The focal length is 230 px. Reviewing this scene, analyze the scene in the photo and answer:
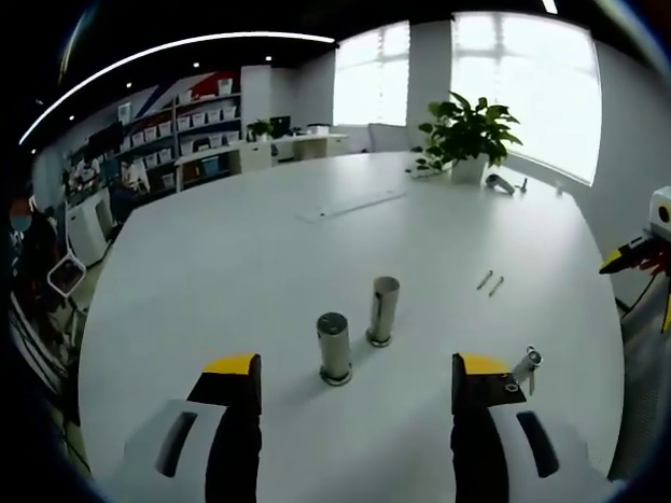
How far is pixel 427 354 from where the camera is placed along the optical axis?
175mm

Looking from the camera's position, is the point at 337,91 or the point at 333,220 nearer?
the point at 333,220

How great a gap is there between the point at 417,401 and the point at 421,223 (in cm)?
32.8

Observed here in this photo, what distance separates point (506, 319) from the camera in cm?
19.6

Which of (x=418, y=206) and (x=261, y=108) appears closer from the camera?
(x=418, y=206)

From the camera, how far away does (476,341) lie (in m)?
0.18

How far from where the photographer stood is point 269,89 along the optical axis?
4164mm

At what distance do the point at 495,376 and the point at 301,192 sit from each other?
21.93 inches

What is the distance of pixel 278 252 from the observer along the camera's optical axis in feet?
1.06

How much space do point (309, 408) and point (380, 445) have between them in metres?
0.06

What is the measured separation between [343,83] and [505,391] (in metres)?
4.45

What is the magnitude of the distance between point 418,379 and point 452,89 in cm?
291.3

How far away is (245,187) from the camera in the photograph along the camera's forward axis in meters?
0.63

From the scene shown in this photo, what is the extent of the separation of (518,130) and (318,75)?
393.2cm

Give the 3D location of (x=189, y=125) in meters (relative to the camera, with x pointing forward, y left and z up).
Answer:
(3.415, 3.031, 2.555)

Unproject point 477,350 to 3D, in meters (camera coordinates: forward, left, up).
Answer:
(0.171, -0.133, -0.094)

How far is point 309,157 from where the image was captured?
130.81 inches

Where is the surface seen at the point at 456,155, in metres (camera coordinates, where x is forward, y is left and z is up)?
(0.645, -0.401, 0.329)

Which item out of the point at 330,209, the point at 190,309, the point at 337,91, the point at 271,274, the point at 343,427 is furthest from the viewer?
the point at 337,91

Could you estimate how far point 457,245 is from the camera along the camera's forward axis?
1.104 ft

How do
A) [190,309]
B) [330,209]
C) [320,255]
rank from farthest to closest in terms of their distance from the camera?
[330,209] > [320,255] > [190,309]

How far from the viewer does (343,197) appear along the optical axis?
522mm
